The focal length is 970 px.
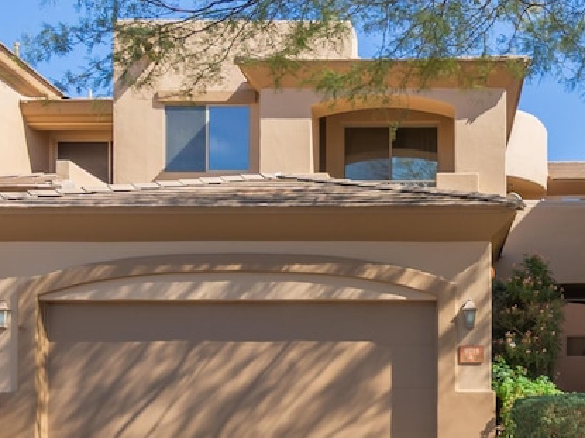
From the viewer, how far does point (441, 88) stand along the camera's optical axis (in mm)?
18600

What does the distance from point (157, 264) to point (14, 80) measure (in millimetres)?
10771

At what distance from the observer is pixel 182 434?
1270 centimetres

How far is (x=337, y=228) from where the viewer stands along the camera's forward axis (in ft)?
41.5

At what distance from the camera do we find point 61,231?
12.7 meters

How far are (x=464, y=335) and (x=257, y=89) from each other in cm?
845

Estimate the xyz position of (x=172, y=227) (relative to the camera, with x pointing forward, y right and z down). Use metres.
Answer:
(12.66, -1.57, 0.11)

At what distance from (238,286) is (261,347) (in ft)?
2.85

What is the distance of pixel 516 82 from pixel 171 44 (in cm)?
897

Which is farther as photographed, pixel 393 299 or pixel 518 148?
pixel 518 148

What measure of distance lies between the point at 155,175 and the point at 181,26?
8.90 m

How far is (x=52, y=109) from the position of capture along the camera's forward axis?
2301cm

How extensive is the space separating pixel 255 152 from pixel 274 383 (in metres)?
8.15

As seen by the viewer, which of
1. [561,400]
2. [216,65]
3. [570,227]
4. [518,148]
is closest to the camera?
[561,400]

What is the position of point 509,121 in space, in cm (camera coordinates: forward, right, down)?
(2026, 449, -201)

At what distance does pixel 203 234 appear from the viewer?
12728 mm

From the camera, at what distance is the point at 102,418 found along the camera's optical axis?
12698 millimetres

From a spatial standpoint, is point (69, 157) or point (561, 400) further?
point (69, 157)

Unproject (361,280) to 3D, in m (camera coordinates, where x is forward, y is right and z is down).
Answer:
(12.73, 0.91, 0.82)

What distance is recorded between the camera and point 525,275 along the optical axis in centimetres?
1596

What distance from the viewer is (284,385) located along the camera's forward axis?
1275cm

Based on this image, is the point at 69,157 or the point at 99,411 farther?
the point at 69,157

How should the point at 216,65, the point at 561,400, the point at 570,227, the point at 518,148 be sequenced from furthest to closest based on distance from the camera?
1. the point at 518,148
2. the point at 570,227
3. the point at 216,65
4. the point at 561,400
